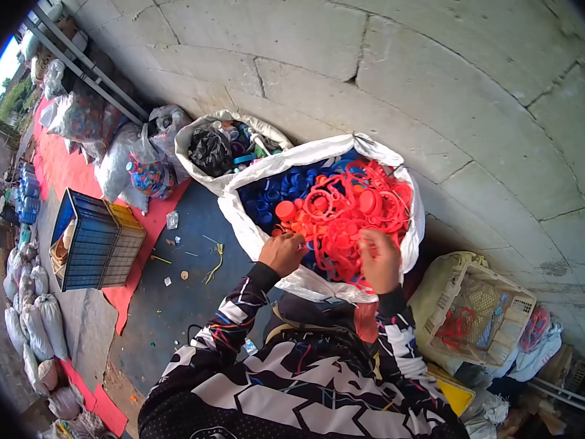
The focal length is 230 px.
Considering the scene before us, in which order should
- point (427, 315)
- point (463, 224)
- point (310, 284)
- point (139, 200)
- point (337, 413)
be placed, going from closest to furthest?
point (337, 413) < point (310, 284) < point (463, 224) < point (427, 315) < point (139, 200)

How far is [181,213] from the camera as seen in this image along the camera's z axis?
1.517m

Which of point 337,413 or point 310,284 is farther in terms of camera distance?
point 310,284

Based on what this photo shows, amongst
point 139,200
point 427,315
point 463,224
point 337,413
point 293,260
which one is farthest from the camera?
point 139,200

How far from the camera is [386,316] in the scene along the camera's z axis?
35.3cm

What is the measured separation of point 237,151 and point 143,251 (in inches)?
54.02

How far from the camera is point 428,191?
2.088ft

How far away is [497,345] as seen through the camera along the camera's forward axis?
563 millimetres

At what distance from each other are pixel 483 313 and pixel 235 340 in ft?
3.316

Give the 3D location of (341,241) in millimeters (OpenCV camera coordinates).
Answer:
(121, 54, 549)

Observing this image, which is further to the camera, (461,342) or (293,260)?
(461,342)

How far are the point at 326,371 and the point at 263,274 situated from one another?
0.680 feet

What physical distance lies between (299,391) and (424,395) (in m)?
0.225

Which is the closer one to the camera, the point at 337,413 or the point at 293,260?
the point at 337,413

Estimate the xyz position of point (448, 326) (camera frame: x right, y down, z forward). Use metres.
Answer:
(0.634, 0.443, 0.675)

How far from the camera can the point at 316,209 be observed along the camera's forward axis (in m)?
0.603

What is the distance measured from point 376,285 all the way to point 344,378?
17.6 cm

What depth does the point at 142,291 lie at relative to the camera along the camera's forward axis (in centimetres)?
152.8

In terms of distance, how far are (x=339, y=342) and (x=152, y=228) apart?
1650 mm

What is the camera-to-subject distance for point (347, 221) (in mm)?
551

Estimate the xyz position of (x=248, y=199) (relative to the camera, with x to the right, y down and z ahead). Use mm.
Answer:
(-119, -55, 601)

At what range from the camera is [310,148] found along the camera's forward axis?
58.4 centimetres

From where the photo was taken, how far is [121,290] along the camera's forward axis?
59.67 inches
